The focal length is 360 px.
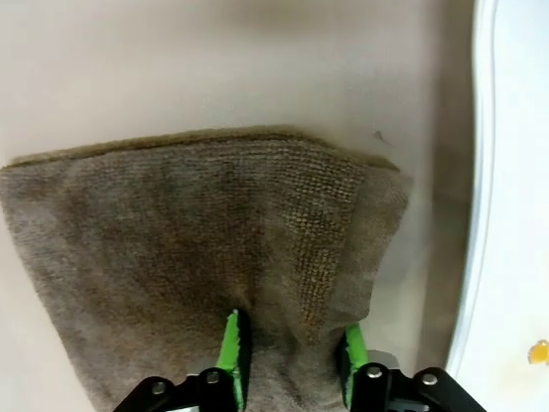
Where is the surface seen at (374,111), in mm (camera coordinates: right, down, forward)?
(35, -33, 122)

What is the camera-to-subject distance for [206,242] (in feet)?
0.44

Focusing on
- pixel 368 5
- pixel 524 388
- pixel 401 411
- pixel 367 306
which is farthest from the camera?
pixel 524 388

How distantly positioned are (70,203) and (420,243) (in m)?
0.14

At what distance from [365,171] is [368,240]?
2.4 cm

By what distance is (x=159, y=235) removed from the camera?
5.27 inches

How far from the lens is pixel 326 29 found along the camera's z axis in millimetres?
111

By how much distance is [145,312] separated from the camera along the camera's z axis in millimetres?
146

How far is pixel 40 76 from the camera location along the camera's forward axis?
114mm

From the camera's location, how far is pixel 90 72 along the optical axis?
0.12m

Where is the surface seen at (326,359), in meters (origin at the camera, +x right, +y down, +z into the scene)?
(0.020, 0.061, 0.134)

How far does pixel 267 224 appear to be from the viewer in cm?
12.7

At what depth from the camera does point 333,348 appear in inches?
5.21

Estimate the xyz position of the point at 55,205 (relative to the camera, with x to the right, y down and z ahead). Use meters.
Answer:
(-0.091, -0.001, 0.131)

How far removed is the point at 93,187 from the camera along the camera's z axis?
12.8cm

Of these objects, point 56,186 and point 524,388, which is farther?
point 524,388

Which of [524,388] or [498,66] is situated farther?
[524,388]

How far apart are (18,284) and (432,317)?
20.9cm

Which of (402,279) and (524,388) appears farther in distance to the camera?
(524,388)

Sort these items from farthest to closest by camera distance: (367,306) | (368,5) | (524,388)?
(524,388) > (367,306) > (368,5)

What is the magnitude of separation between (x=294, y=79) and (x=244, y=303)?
8.4 cm

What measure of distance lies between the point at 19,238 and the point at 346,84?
0.15 meters

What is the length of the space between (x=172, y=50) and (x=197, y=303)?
0.10 metres
